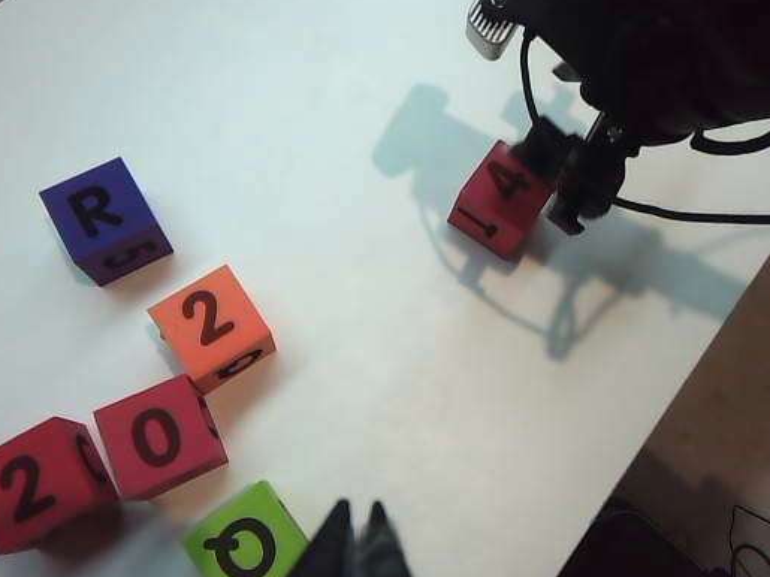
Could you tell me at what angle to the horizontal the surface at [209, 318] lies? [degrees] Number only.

1

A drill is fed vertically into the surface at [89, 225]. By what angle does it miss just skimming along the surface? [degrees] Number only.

89

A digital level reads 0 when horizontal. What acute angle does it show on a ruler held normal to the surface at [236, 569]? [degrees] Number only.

88

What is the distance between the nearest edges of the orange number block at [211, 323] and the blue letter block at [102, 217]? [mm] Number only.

40

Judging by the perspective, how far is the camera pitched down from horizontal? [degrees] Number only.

73

